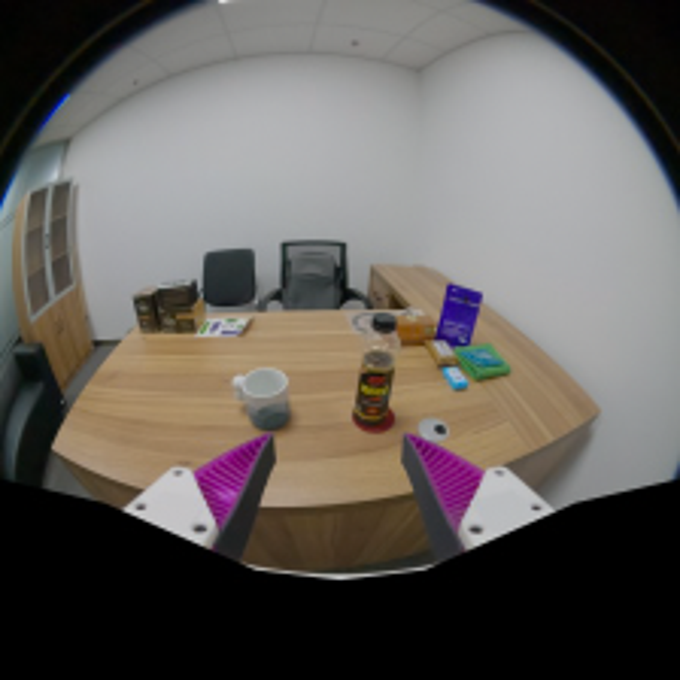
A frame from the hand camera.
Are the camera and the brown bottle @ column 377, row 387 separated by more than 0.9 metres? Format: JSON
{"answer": false}

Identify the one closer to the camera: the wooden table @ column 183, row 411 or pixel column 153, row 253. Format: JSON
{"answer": "wooden table @ column 183, row 411"}

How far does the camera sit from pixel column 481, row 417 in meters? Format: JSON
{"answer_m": 0.545}

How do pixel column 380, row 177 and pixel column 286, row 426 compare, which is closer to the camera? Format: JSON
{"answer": "pixel column 286, row 426"}

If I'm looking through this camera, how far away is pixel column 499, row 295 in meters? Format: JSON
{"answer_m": 1.159}

